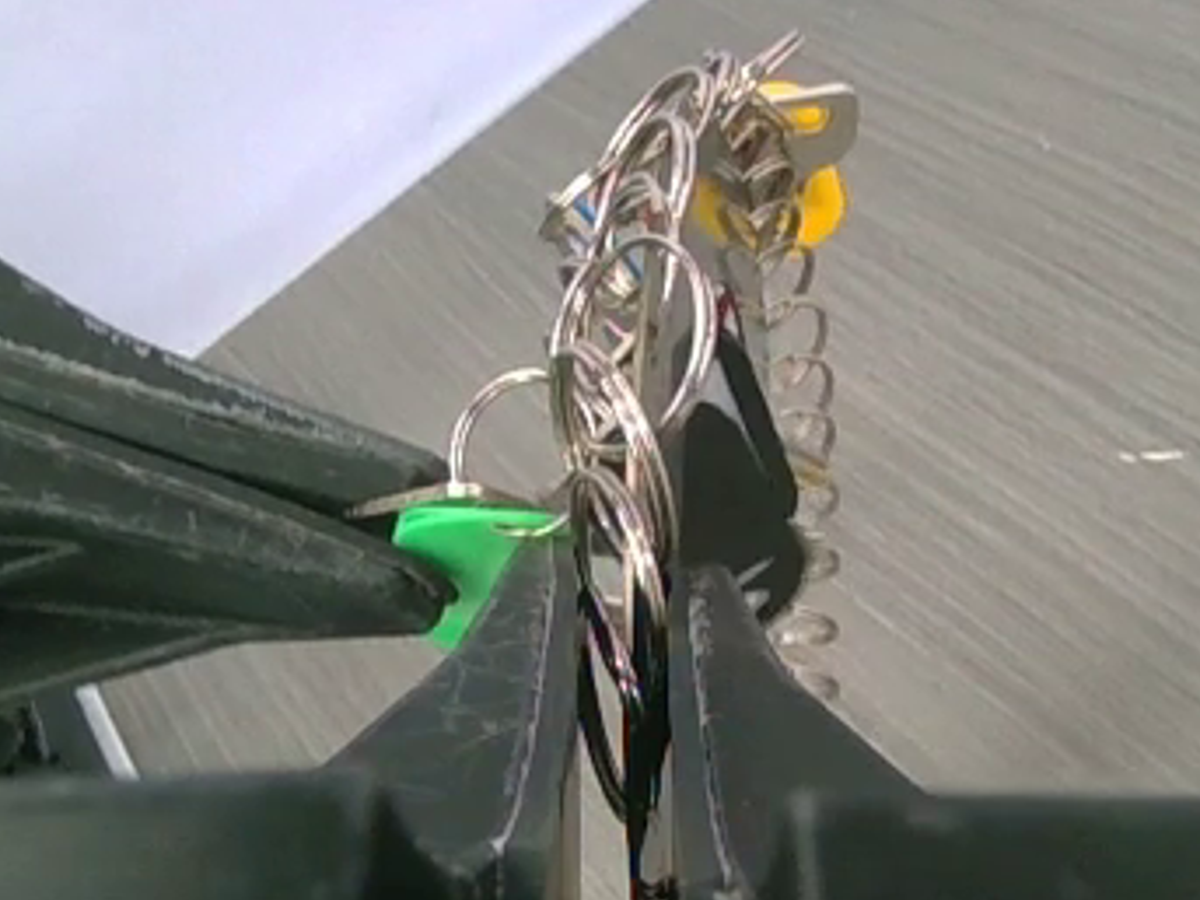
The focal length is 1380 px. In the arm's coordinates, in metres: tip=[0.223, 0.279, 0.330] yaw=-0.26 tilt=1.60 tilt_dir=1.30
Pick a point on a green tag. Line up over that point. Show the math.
Green tag: pixel (474, 544)
Going straight down, the gripper lands at: (637, 594)
Offset right in the image ≈ -0.017 m
Offset up in the image ≈ 0.006 m
Image right, in the arm's axes = (cos(yaw), sin(yaw)) = (cos(-0.26), sin(-0.26)) = (0.966, -0.257)
Image up, in the arm's axes = (-sin(yaw), cos(yaw)) = (0.257, 0.966)
Move = offset right * image right + offset up * image up = -0.017 * (0.966, -0.257) + 0.006 * (0.257, 0.966) = (-0.015, 0.010) m
New position = tip + move = (0.223, 0.279) + (-0.015, 0.010) = (0.208, 0.289) m
Length of the move = sqrt((-0.015)^2 + 0.010^2) = 0.018 m
Lined up before moving (within 0.02 m)? 0.018 < 0.02, so yes
